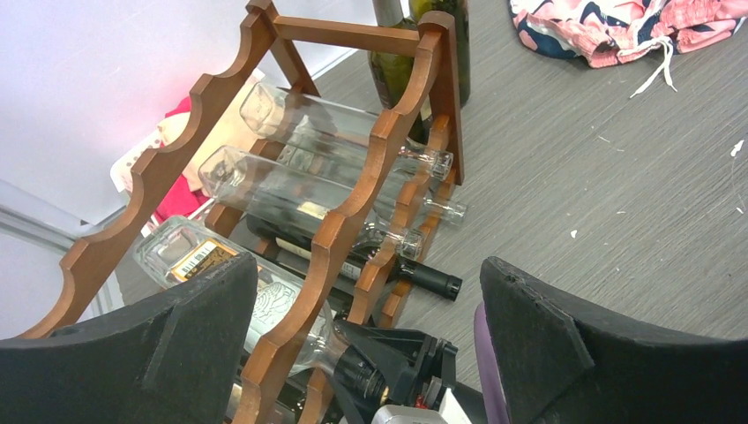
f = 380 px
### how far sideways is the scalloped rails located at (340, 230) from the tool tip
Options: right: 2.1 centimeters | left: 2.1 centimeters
left: 2.1 centimeters

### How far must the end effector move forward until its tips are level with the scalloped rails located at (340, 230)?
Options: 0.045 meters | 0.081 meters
0.081 meters

